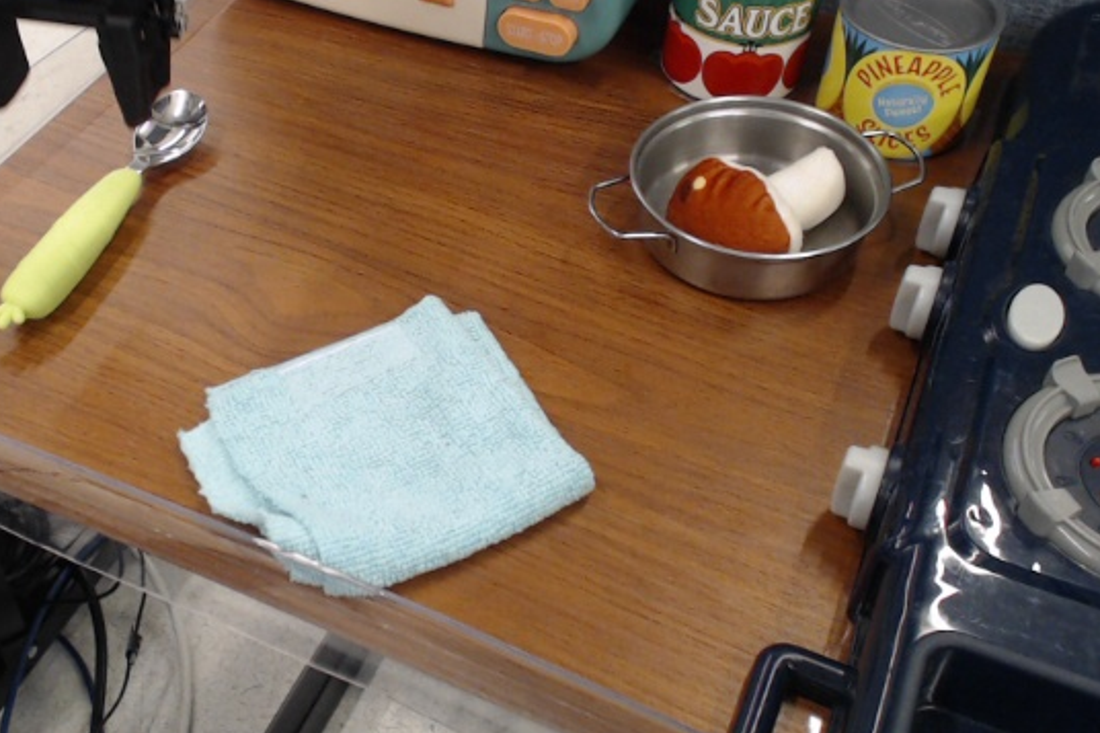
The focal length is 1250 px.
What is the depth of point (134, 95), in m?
0.448
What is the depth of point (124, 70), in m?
0.439
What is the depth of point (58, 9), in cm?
43.7
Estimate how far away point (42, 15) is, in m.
0.441
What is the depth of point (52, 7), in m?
0.436
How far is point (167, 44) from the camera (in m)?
0.457
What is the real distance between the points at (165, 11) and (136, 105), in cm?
4.0
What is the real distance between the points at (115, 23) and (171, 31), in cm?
1.9
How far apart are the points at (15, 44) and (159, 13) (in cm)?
8.1
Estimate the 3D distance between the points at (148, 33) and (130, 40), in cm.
1.0
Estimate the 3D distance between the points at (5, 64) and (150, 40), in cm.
7.2
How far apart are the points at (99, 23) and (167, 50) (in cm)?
3.6
